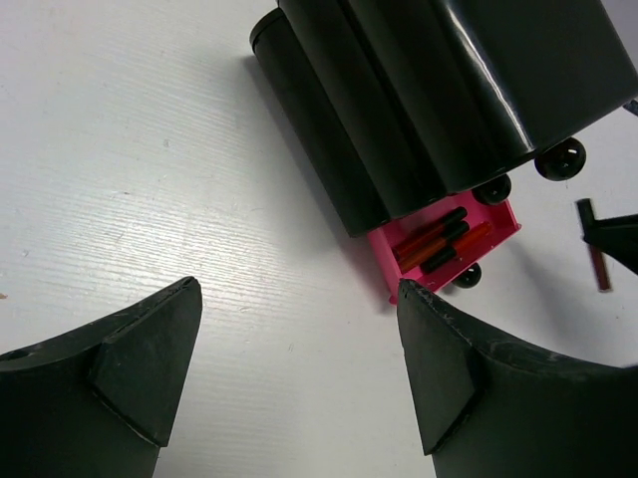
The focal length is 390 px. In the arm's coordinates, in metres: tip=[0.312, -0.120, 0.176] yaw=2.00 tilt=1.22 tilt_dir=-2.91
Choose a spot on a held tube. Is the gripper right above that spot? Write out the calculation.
Held tube: at (594, 261)
Going straight down, the gripper lands at: (205, 321)
Offset right in the image ≈ 0.375 m
Offset up in the image ≈ 0.069 m
Image right, in the arm's axes = (cos(yaw), sin(yaw)) = (cos(2.00), sin(2.00)) = (-0.416, 0.909)
Image up, in the arm's axes = (-sin(yaw), cos(yaw)) = (-0.909, -0.416)
Move = offset right · image right + offset up · image up = 0.375 · (-0.416, 0.909) + 0.069 · (-0.909, -0.416) = (-0.219, 0.312) m
Goal = tip + move = (0.312, -0.120) + (-0.219, 0.312) = (0.093, 0.192) m
Length of the move = √((-0.219)² + 0.312²) = 0.381 m
Lined up (within 0.02 m)? 0.381 ≥ 0.02, so no
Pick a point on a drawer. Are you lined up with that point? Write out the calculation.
Drawer: at (384, 261)
Going straight down, the gripper lands at: (205, 321)
Offset right in the image ≈ 0.140 m
Offset up in the image ≈ 0.055 m
Image right, in the arm's axes = (cos(yaw), sin(yaw)) = (cos(2.00), sin(2.00)) = (-0.416, 0.909)
Image up, in the arm's axes = (-sin(yaw), cos(yaw)) = (-0.909, -0.416)
Move = offset right · image right + offset up · image up = 0.140 · (-0.416, 0.909) + 0.055 · (-0.909, -0.416) = (-0.108, 0.104) m
Goal = tip + move = (0.312, -0.120) + (-0.108, 0.104) = (0.204, -0.016) m
Length of the move = √((-0.108)² + 0.104²) = 0.150 m
Lined up (within 0.02 m)? 0.150 ≥ 0.02, so no
